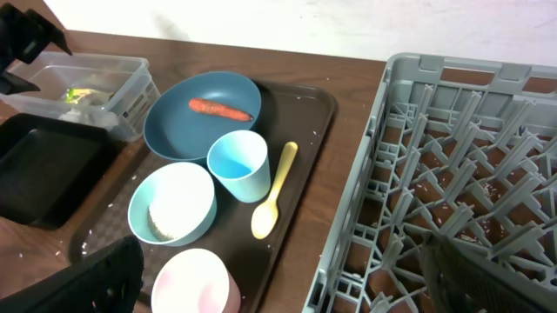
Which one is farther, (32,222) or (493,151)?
(32,222)

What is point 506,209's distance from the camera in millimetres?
314

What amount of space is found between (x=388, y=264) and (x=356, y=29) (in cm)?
40.6

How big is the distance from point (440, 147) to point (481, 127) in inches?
3.41

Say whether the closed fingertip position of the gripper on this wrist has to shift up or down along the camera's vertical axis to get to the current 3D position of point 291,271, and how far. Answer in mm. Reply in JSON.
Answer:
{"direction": "down", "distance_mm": 106}

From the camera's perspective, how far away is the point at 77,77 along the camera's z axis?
622 mm

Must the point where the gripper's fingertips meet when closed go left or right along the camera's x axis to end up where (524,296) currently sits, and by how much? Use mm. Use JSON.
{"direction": "right", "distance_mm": 51}

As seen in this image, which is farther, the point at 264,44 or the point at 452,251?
the point at 264,44

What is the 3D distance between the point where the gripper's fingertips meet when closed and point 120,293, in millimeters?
48

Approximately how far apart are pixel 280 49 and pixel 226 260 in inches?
17.87

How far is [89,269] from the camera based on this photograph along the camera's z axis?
7.0 cm

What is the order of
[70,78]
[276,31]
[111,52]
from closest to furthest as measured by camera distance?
[276,31]
[70,78]
[111,52]

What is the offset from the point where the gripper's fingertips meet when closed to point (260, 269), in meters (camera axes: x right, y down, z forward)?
(-0.018, 0.105, 0.252)

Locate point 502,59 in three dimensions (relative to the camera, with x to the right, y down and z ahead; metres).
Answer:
(0.371, -0.157, 0.458)

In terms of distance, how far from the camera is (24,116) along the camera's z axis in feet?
1.875

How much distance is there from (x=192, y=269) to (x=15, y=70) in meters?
0.606

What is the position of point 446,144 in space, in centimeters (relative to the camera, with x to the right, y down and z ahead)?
(24.5, -1.5, 40.1)

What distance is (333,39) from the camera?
1.797 ft

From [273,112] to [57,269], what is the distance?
1.328ft

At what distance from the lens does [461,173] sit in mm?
301

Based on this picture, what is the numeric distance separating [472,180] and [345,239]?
0.186 m

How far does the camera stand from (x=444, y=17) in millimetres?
440

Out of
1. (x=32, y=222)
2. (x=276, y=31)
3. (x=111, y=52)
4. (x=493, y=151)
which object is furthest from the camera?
(x=111, y=52)

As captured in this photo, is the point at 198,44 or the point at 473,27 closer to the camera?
the point at 473,27

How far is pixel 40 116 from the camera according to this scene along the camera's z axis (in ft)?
1.791

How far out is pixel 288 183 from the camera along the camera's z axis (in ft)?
1.355

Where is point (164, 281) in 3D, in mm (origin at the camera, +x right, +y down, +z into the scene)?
(-110, 125, 277)
